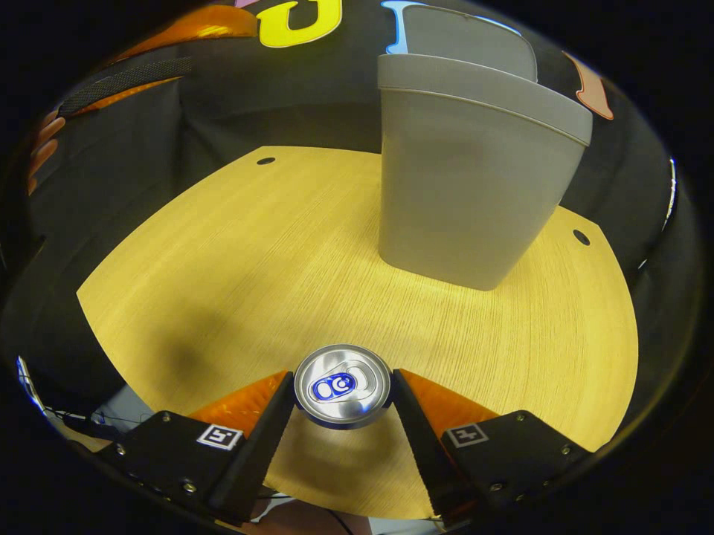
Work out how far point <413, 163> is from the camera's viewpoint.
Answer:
185 millimeters
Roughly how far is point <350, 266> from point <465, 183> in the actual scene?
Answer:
188 millimeters
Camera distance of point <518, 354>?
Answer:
221 millimeters
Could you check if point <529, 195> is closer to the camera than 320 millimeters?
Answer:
yes
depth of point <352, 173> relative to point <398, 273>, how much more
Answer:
187 millimeters
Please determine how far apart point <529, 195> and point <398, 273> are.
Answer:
193 millimeters
